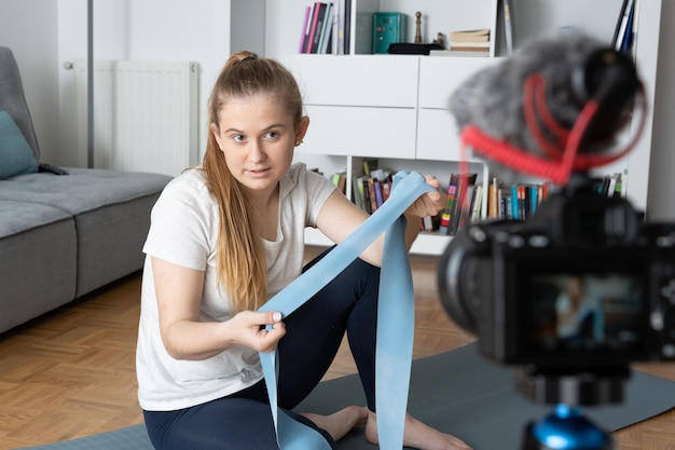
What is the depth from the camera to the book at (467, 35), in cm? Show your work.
Edge pixels: (448, 37), (489, 35)
Actual size parallel to the image plane ≈ 17.2 cm
Size in the image = √((489 - 448)² + (37 - 35)²) = 41 px
Focal length ≈ 920 px
Distance = focal length · actual size / size in the image = 920 · 17.2 / 41 = 386.0 cm
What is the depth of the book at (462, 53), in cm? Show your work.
Edge pixels: (429, 52), (489, 54)
Actual size parallel to the image plane ≈ 24.7 cm
Size in the image = √((489 - 429)² + (54 - 52)²) = 60 px
Distance = focal length · actual size / size in the image = 920 · 24.7 / 60 = 378.7 cm
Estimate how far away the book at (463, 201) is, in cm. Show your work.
Edge pixels: (459, 175), (454, 234)
Actual size parallel to the image plane ≈ 26.1 cm
Size in the image = √((459 - 454)² + (234 - 175)²) = 59 px
Distance = focal length · actual size / size in the image = 920 · 26.1 / 59 = 407.0 cm
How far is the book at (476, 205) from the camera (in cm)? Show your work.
Edge pixels: (478, 184), (474, 221)
Actual size parallel to the image plane ≈ 15.7 cm
Size in the image = √((478 - 474)² + (221 - 184)²) = 37 px
Distance = focal length · actual size / size in the image = 920 · 15.7 / 37 = 390.4 cm
